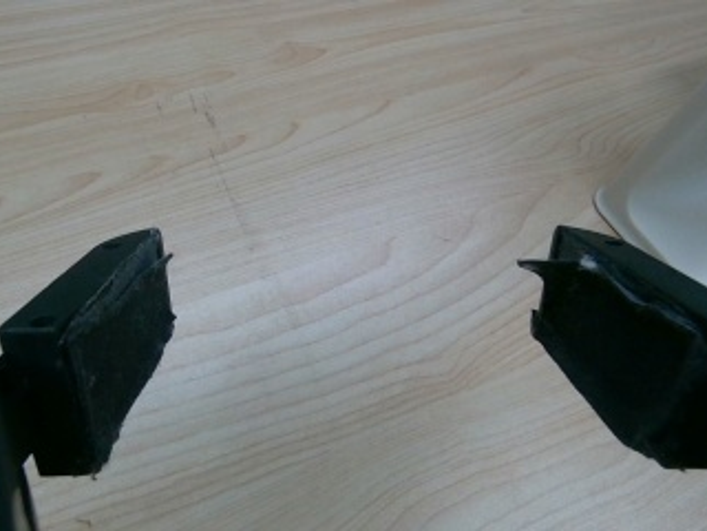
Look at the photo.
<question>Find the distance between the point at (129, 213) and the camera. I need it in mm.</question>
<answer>245</answer>
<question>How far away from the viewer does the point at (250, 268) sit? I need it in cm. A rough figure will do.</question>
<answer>24</answer>
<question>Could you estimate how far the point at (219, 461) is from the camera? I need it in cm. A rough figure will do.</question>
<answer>19</answer>
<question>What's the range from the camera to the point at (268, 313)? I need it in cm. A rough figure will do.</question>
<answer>23</answer>
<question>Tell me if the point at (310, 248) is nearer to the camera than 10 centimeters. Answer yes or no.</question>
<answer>no</answer>
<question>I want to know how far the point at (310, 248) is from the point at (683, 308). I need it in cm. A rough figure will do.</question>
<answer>19</answer>
